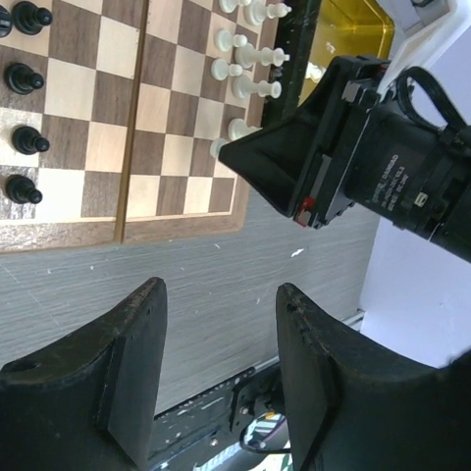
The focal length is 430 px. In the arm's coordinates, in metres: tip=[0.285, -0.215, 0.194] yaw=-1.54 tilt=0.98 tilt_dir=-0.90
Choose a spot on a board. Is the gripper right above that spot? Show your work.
Board: at (187, 191)
Spot straight below the gripper: (16, 210)
Error right in the picture ≈ 0.135 m
Error up in the picture ≈ -0.014 m (measured in the arm's xy plane; from this camera angle, the point appears above the landing spot)
Picture right, in the arm's axes = (cos(yaw), sin(yaw)) = (cos(-1.54), sin(-1.54)) = (0.031, -1.000)
Picture up, in the arm's axes = (-sin(yaw), cos(yaw)) = (1.000, 0.031)
Move = error right × picture right + error up × picture up = 0.135 × (0.031, -1.000) + (-0.014) × (1.000, 0.031) = (-0.010, -0.135) m
New position = tip + move = (0.285, -0.215) + (-0.010, -0.135) = (0.275, -0.350) m
Distance to move = √((-0.010)² + (-0.135)²) = 0.135 m
Lined up (within 0.02 m)? 0.135 ≥ 0.02, so no
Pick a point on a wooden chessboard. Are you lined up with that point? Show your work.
Wooden chessboard: at (92, 54)
Spot straight below the gripper: (16, 210)
Error right in the picture ≈ 0.057 m
Error up in the picture ≈ 0.084 m
Picture right, in the arm's axes = (cos(yaw), sin(yaw)) = (cos(-1.54), sin(-1.54)) = (0.031, -1.000)
Picture up, in the arm's axes = (-sin(yaw), cos(yaw)) = (1.000, 0.031)
Move = error right × picture right + error up × picture up = 0.057 × (0.031, -1.000) + 0.084 × (1.000, 0.031) = (0.086, -0.054) m
New position = tip + move = (0.285, -0.215) + (0.086, -0.054) = (0.371, -0.269) m
Distance to move = √(0.086² + (-0.054)²) = 0.102 m
Lined up (within 0.02 m)? 0.102 ≥ 0.02, so no
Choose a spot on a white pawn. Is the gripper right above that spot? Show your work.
White pawn: at (222, 69)
Spot straight below the gripper: (16, 210)
Error right in the picture ≈ 0.166 m
Error up in the picture ≈ 0.078 m
Picture right, in the arm's axes = (cos(yaw), sin(yaw)) = (cos(-1.54), sin(-1.54)) = (0.031, -1.000)
Picture up, in the arm's axes = (-sin(yaw), cos(yaw)) = (1.000, 0.031)
Move = error right × picture right + error up × picture up = 0.166 × (0.031, -1.000) + 0.078 × (1.000, 0.031) = (0.083, -0.164) m
New position = tip + move = (0.285, -0.215) + (0.083, -0.164) = (0.368, -0.379) m
Distance to move = √(0.083² + (-0.164)²) = 0.184 m
Lined up (within 0.02 m)? 0.184 ≥ 0.02, so no
